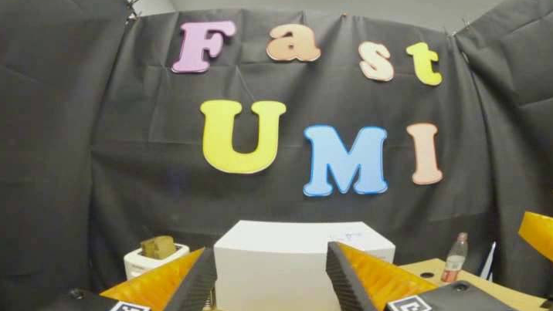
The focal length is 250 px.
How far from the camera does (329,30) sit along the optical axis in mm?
1152

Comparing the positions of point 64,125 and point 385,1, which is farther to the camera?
point 385,1

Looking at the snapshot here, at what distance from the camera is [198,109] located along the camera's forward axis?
3.281 ft

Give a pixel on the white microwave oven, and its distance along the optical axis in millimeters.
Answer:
[281, 272], 530 millimeters

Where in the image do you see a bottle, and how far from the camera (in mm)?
(452, 258), 575 mm

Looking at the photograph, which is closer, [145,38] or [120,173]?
[120,173]

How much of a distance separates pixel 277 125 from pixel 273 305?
0.750 meters

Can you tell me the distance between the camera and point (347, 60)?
109.7 cm

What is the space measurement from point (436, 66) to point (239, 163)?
1237mm

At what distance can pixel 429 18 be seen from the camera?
2059mm

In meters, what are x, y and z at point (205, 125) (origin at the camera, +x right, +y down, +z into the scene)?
(-0.290, -0.138, 0.975)

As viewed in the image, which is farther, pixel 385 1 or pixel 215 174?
pixel 385 1

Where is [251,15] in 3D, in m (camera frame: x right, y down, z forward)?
(-0.136, -0.903, 1.188)

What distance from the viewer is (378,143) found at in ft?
3.276

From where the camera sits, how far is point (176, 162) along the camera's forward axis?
926 mm

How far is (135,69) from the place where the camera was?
3.301ft

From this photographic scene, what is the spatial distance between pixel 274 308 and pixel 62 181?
88.4 centimetres

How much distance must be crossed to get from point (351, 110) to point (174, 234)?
3.126 feet

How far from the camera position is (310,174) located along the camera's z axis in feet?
3.189
